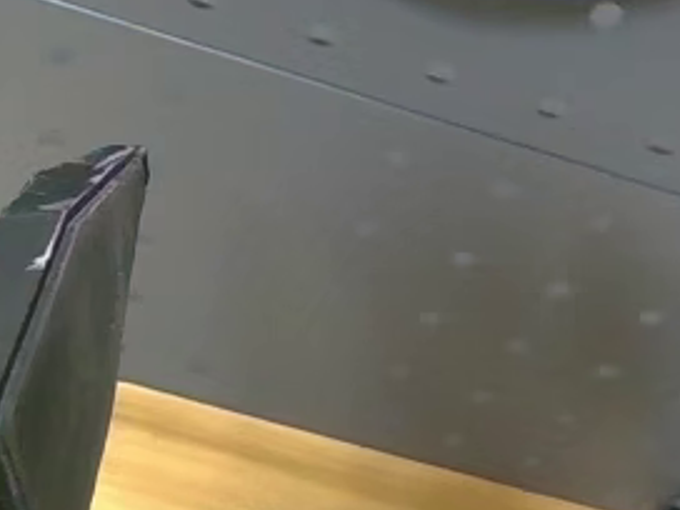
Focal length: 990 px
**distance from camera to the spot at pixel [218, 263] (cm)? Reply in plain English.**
I'd say 24.6 cm.

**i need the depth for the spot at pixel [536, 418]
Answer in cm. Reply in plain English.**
Close to 27.5 cm.

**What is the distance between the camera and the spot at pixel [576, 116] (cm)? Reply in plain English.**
Around 19.8 cm.

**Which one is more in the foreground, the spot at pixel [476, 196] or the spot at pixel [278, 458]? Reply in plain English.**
the spot at pixel [476, 196]

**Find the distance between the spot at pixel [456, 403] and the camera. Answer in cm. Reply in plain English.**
Looks like 27.5 cm.

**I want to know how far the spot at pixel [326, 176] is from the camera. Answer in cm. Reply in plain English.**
Somewhere near 22.0 cm.

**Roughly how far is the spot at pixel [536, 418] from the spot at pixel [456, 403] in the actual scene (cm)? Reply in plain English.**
Close to 2.2 cm.

